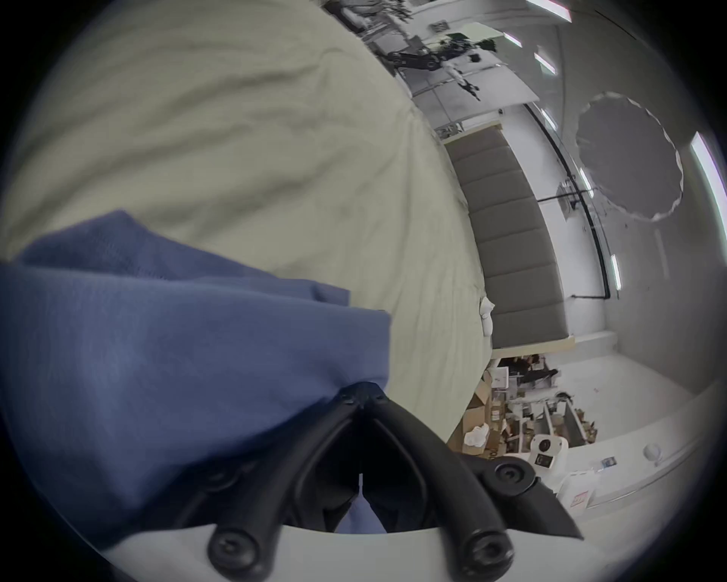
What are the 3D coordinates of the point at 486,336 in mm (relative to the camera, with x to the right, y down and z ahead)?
(417, 150, 646)

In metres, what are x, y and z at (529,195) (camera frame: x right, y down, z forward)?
(0.754, -0.440, 0.722)

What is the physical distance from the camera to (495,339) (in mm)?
815

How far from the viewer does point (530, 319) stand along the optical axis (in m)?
0.73

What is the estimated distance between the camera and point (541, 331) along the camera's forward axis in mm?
693

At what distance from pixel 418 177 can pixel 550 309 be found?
0.80 metres

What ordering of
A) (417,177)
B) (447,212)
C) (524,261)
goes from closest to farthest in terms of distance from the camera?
(417,177) → (447,212) → (524,261)

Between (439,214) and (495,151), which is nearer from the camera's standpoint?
(439,214)

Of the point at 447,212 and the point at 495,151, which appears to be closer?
the point at 447,212

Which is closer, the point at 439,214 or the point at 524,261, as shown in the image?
the point at 439,214

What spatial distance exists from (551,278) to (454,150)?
821 millimetres

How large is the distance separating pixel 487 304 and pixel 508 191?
1.927 ft

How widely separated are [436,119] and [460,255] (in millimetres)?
2754

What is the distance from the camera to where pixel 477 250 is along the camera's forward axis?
0.85m

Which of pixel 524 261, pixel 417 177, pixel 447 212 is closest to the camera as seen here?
pixel 417 177

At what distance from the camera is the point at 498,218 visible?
81.5 centimetres

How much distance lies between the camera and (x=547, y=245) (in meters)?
0.69

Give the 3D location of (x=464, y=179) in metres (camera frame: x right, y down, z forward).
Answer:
(0.510, -0.572, 0.915)

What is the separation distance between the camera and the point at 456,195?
2.244ft

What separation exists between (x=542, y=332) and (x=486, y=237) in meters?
0.49

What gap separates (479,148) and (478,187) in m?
0.25

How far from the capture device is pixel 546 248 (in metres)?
0.69

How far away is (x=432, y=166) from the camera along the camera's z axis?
0.47 metres
